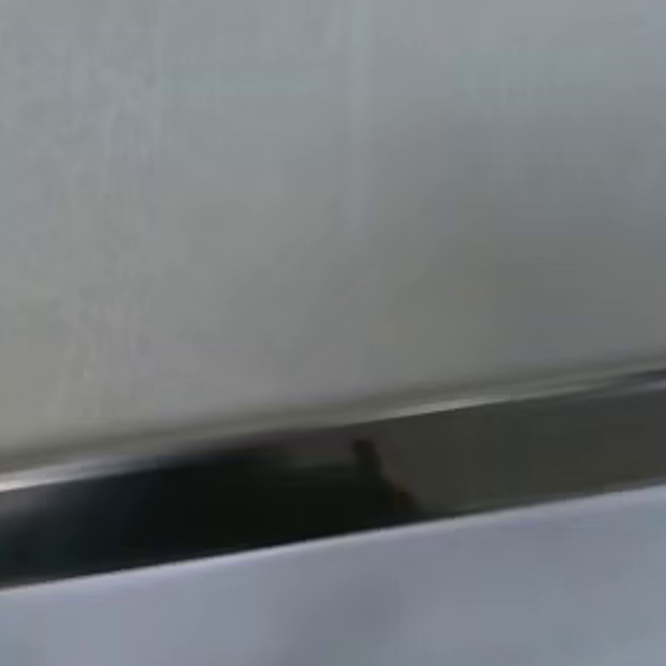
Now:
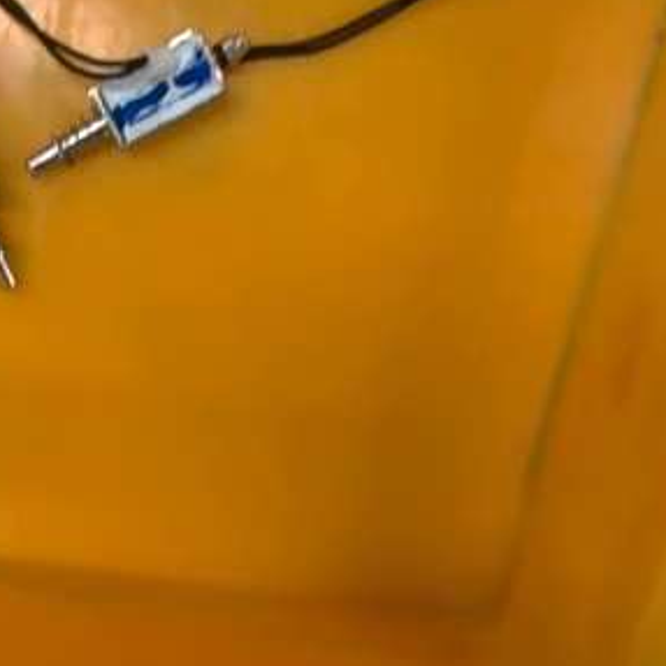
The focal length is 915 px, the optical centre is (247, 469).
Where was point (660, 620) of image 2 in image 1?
out of view
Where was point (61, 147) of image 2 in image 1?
out of view
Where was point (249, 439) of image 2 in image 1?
out of view
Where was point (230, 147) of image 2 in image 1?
out of view
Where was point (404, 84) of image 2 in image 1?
out of view
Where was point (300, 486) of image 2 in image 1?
out of view
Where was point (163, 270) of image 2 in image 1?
out of view
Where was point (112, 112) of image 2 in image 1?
out of view
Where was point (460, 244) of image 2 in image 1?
out of view
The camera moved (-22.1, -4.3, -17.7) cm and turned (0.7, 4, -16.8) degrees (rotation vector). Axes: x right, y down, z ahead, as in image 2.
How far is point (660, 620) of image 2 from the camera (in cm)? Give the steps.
Match in image 1: out of view, so can't triangulate
Depth: about 21.3 cm
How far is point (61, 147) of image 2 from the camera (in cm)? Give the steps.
Match in image 1: out of view, so can't triangulate
Depth: about 22.2 cm
